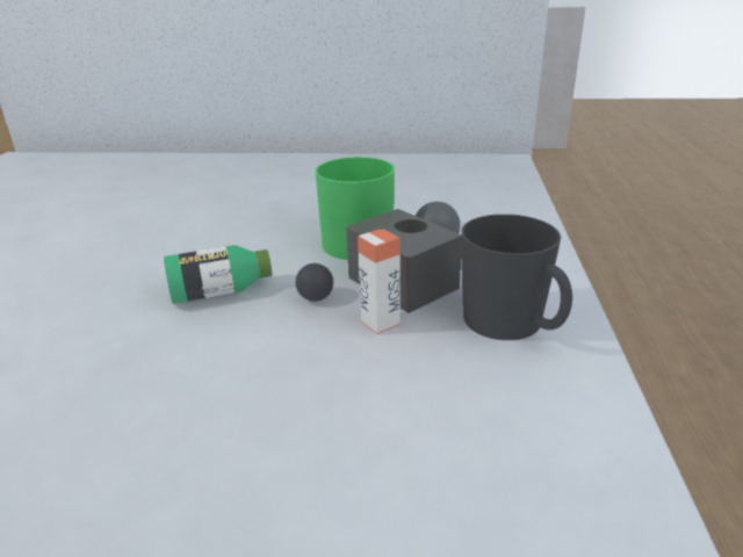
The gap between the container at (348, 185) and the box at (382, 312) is 0.117 meters.
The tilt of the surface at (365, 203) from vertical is 1°.
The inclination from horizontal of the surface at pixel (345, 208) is 89°.
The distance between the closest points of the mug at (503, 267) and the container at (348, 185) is 0.137 meters.
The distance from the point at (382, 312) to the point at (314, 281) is 0.083 meters.
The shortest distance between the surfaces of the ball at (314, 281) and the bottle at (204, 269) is 0.032 meters.
